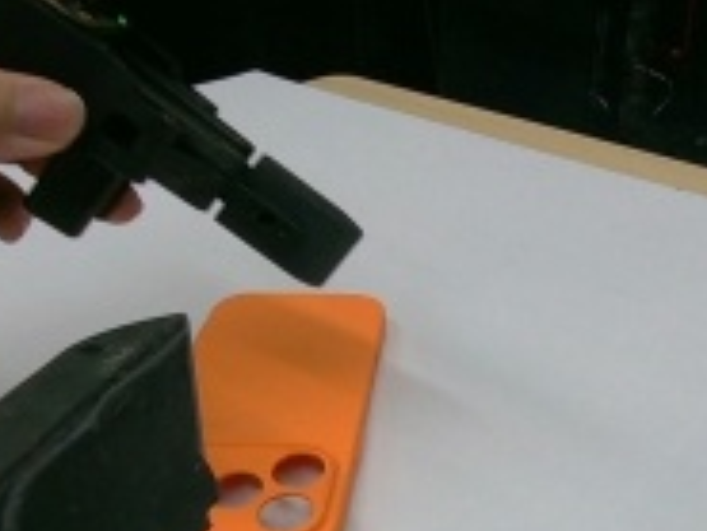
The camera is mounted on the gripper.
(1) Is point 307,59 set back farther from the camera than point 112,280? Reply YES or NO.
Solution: YES
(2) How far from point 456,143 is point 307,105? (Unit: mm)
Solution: 138
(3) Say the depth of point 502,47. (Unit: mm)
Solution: 1737
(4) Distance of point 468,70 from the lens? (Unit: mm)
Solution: 1792
